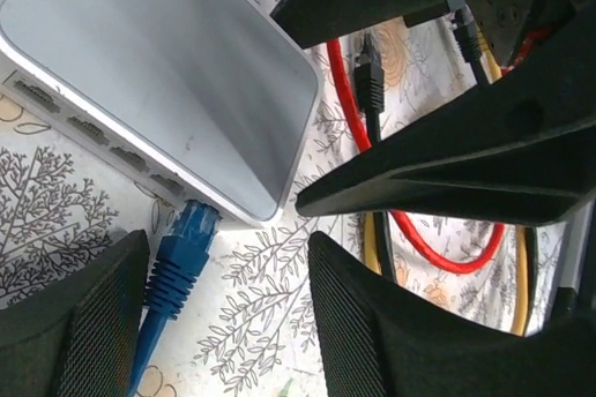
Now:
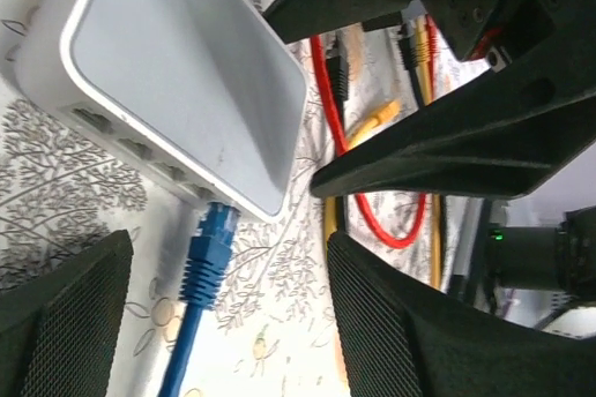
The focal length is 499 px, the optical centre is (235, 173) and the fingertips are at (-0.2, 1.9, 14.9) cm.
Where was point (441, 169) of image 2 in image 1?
[445, 193]
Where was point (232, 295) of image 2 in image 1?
[242, 352]
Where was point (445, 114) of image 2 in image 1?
[424, 138]
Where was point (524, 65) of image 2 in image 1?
[511, 83]
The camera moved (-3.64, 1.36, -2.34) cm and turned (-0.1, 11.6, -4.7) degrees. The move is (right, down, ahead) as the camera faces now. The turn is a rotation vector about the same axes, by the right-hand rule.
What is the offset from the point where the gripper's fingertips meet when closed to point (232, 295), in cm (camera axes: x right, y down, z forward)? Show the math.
Same point in image 1: (242, 352)
Lens distortion: small
With the camera's turn undone = (242, 352) rotated by (0.1, -11.6, 4.7) degrees = (125, 351)
Disparity in x = 125 − 232 = -107 px
Pixels from centre = 125 − 235 = -110 px
Depth = (focal length × move right − pixels from centre × move ahead) / disparity = (499 × (-3.64) − (-110) × (-2.34)) / (-107) = (-1816.36 − 257.4) / (-107) = -2073.76 / (-107) = 19.4 cm
Right of the camera = (x − centre x) × depth / focal length = (232 − 235) × 19.4 / 499 = -0.1 cm
Down from the camera = (y − centre y) × depth / focal length = (295 − 173) × 19.4 / 499 = 4.7 cm
Offset = (right, down, depth) − fingertips = (-0.1, 4.7, 19.4) − (-0.2, 1.9, 14.9) = (0.1, 2.8, 4.5) cm
Between the fingers? no
